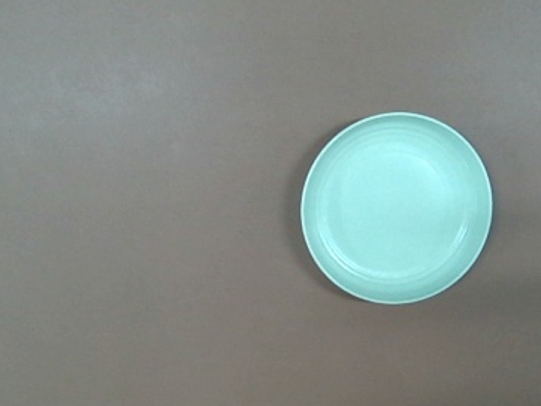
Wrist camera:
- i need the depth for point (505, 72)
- 60.1 cm
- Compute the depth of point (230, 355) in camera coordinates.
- 63.8 cm
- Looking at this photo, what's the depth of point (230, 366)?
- 63.9 cm
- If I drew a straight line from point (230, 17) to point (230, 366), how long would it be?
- 37.2 cm
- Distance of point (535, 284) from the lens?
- 62.4 cm
